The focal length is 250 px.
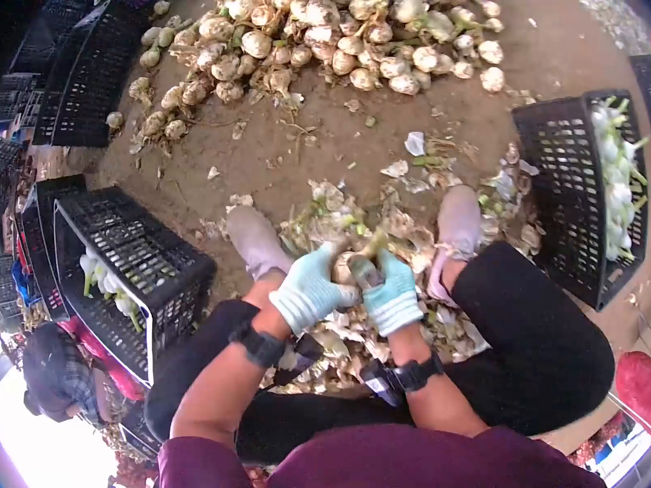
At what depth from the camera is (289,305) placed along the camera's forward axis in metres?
0.244

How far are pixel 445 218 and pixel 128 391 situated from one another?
1.362 meters

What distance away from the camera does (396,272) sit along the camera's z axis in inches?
10.57

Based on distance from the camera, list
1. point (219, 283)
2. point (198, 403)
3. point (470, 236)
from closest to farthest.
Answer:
1. point (198, 403)
2. point (470, 236)
3. point (219, 283)

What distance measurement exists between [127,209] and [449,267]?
2.485 ft

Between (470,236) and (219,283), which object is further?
(219,283)

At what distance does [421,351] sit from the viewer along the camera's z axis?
24.9cm

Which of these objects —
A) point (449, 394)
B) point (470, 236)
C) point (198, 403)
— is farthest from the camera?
point (470, 236)

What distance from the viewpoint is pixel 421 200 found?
1.522ft

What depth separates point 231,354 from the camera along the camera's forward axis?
235 millimetres

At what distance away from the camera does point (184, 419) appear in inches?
7.49

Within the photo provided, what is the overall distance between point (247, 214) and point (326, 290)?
0.288 metres

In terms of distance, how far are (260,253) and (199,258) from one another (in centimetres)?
17.4

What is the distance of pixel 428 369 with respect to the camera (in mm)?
237

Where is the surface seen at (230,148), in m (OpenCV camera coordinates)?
(-0.202, -0.202, 0.477)

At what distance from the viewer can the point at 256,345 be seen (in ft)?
0.763

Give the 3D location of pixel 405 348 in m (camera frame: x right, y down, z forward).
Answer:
(0.088, 0.117, 0.252)

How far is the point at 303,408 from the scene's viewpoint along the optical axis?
488 millimetres

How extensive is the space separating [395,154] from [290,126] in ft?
0.688

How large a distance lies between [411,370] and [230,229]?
40.8cm

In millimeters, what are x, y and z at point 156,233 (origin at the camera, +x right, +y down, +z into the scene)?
(-406, -28, 503)

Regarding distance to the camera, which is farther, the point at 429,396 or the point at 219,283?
the point at 219,283
